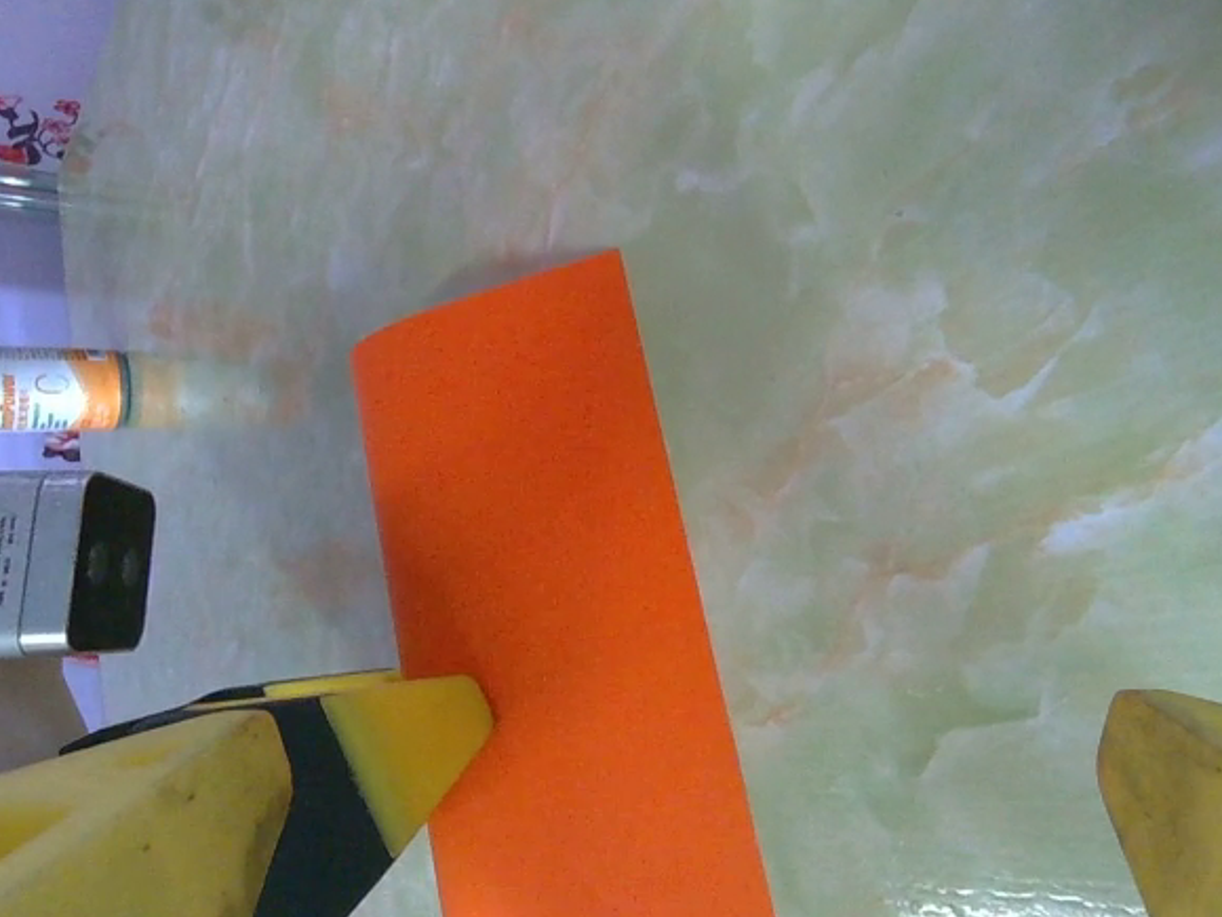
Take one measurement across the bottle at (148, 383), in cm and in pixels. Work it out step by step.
True size: about 4.5 cm
Endpoints: (148, 355), (148, 426)
Size in pixels = 426 - 355 = 71 px
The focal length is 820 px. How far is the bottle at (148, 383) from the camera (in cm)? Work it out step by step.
Depth = focal length * true size / size in pixels = 820 * 4.5 / 71 = 52.0 cm
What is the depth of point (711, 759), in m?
0.18
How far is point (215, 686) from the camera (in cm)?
42.3
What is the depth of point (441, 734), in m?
0.18
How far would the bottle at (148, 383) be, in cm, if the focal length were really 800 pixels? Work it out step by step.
Depth = focal length * true size / size in pixels = 800 * 4.5 / 71 = 50.7 cm
